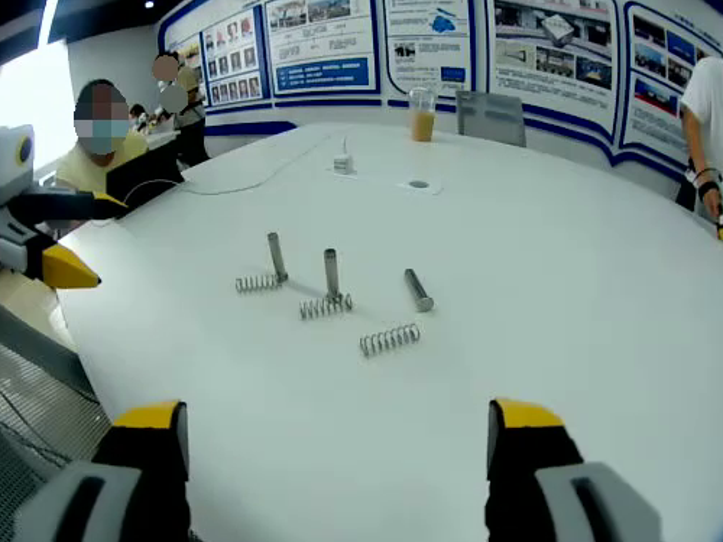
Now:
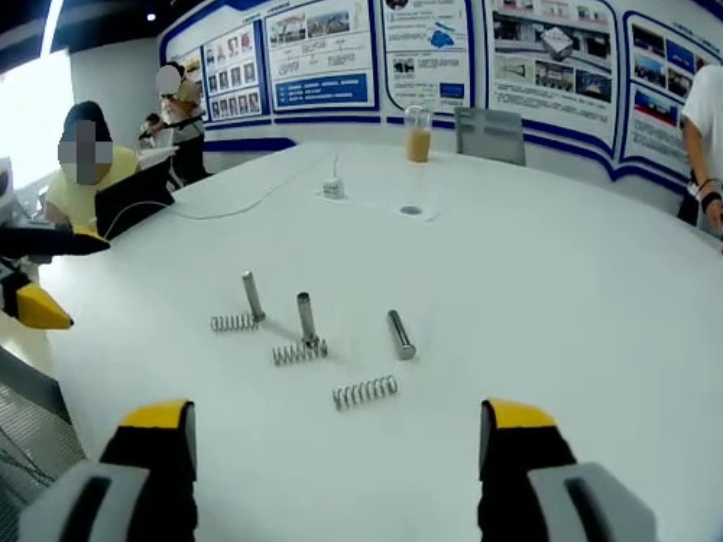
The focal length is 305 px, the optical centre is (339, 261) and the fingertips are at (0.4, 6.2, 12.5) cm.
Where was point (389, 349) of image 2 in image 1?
[408, 302]
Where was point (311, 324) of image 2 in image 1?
[336, 281]
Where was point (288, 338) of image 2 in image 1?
[312, 295]
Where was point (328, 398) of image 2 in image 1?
[355, 345]
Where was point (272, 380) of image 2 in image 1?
[296, 335]
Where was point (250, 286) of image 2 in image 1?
[275, 246]
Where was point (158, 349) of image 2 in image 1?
[181, 312]
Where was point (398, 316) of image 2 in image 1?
[414, 274]
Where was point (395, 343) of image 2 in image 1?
[413, 297]
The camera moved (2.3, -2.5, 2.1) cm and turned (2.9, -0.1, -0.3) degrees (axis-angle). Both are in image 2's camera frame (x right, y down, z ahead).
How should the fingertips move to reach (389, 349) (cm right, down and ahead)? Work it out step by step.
Same point in image 1: (408, 302)
Lens distortion: small
With the camera's turn undone = (408, 302) rotated by (-2.9, 0.1, 0.3) degrees = (409, 318)
Shift in y = 318 - 349 = -31 px
Pixels from centre = 318 - 261 = 57 px
Depth = (focal length × move down - pixels from centre × move ahead) / shift = (305 × (-2.5) - 57 × 2.1) / (-31) = (-762.5 - 119.7) / (-31) = -882.2 / (-31) = 28.5 cm
Right of the camera ≈ 4.9 cm
Down from the camera ≈ 8.5 cm
From the fingertips = (right, down, depth) - fingertips = (4.9, 8.5, 28.5) - (0.4, 6.2, 12.5) = (4.5, 2.3, 16.0) cm
Would closing now pinch that exact spot? no
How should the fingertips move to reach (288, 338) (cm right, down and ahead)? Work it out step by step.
Same point in image 1: (312, 295)
Lens distortion: too large to triangulate
Depth ≈ 29.8 cm
Right of the camera ≈ -5.1 cm
Down from the camera ≈ 7.8 cm
From the fingertips = (right, down, depth) - fingertips = (-5.1, 7.8, 29.8) - (0.4, 6.2, 12.5) = (-5.5, 1.6, 17.3) cm
Would closing now pinch that exact spot? no
